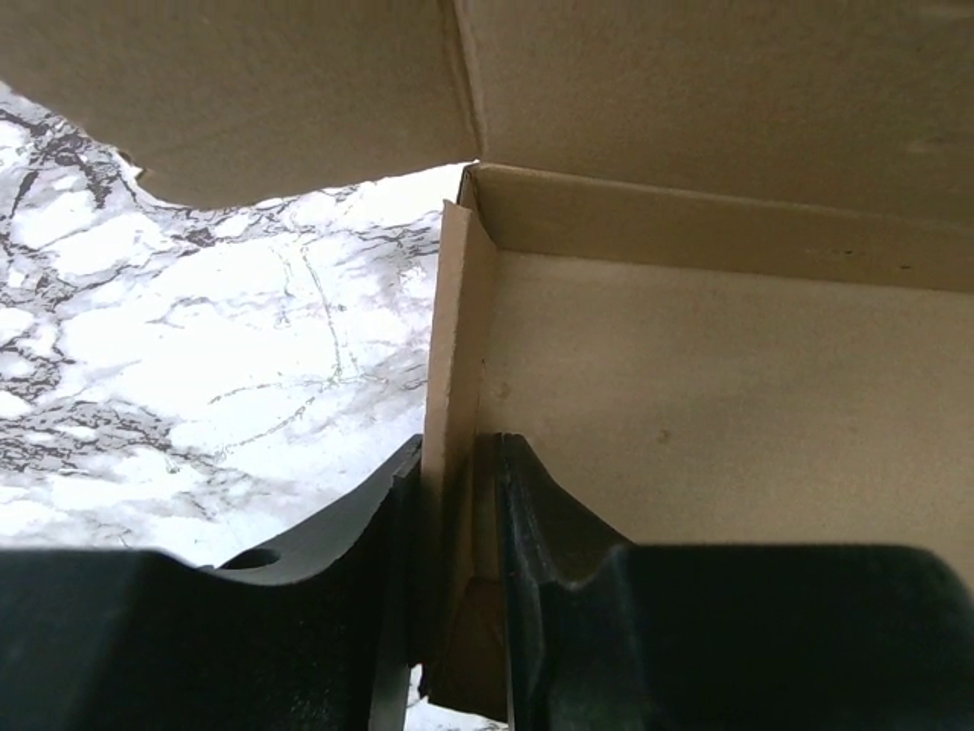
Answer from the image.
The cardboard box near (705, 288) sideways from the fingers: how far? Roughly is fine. 6 cm right
